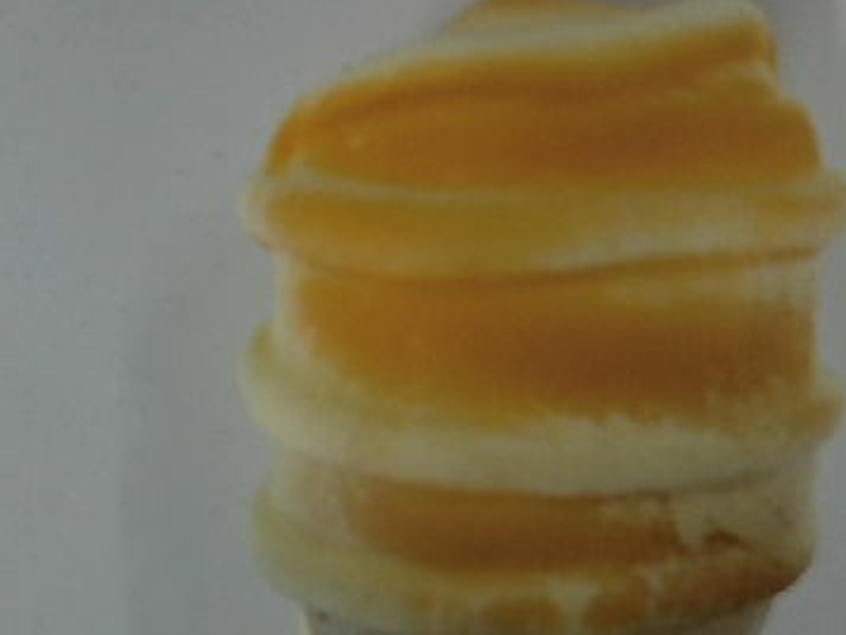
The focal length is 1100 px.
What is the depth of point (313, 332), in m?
0.108
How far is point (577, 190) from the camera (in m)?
0.101
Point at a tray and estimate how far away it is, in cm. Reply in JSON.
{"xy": [34, 100], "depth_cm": 13.8}
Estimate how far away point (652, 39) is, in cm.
10.5
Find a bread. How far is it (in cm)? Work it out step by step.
Pixel: (543, 430)
Opposite edges: (267, 431), (824, 446)
Size in the image = √((824 - 267)² + (446 - 431)²) = 557 px
Actual size ≈ 5.6 cm
Depth = focal length · actual size / size in the image = 1100 · 5.6 / 557 = 11.1 cm
